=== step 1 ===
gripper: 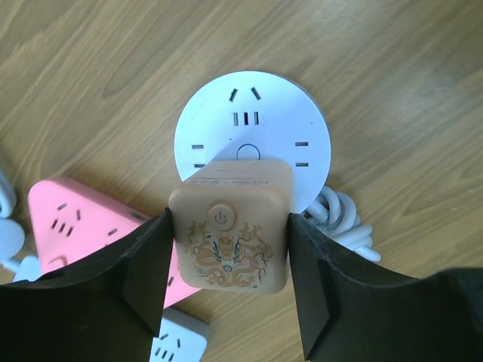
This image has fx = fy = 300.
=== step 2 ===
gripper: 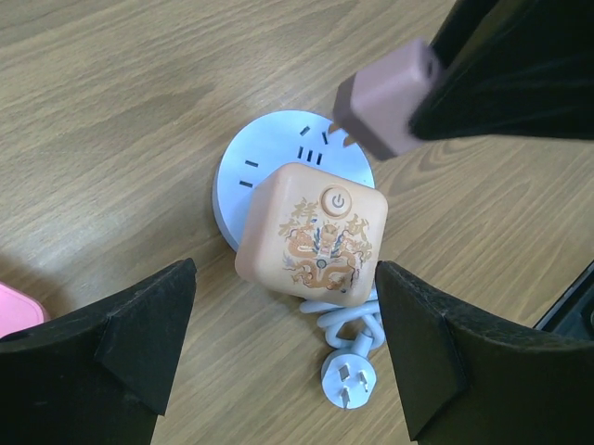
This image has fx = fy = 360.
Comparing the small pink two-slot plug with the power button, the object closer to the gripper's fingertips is the power button.
